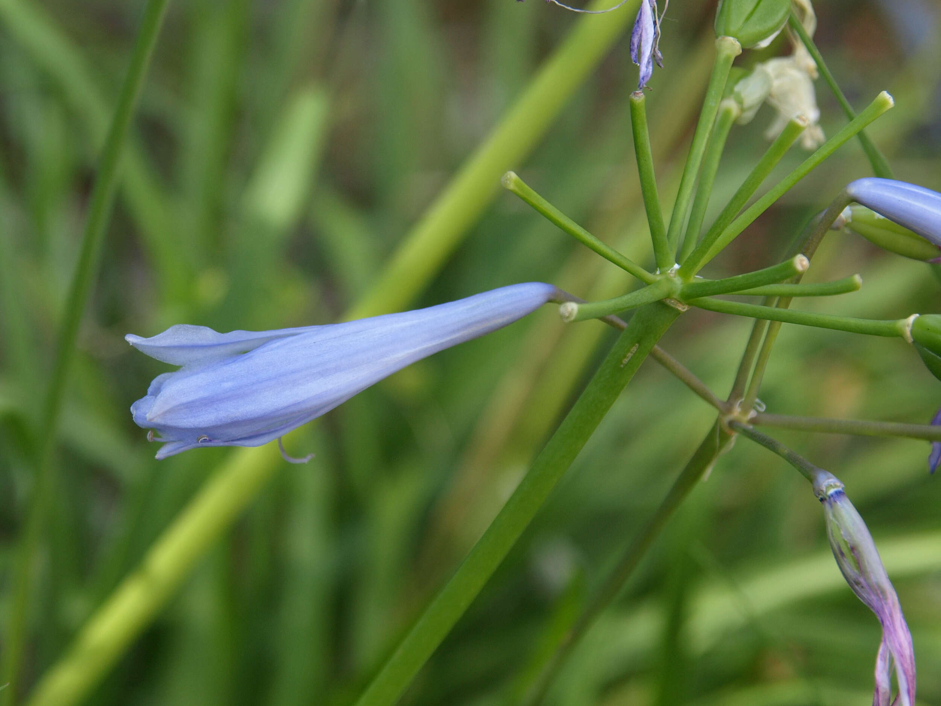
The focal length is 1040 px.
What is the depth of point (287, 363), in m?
0.092
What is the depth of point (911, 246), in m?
0.102
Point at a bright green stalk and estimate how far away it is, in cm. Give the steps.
Pixel: (702, 134)
Edge pixels: (670, 249), (730, 37)
Size in pixels = √((730 − 670)² + (249 − 37)²) = 220 px
Actual size ≈ 2.0 cm
Depth = focal length × actual size / size in pixels = 1040 × 2.0 / 220 = 9.5 cm
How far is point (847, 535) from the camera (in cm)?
9.2
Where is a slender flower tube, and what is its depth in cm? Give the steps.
Pixel: (298, 369)
Edge pixels: (133, 414), (562, 294)
Size in pixels = √((562 − 133)² + (414 − 294)²) = 445 px
Actual size ≈ 4.0 cm
Depth = focal length × actual size / size in pixels = 1040 × 4.0 / 445 = 9.3 cm
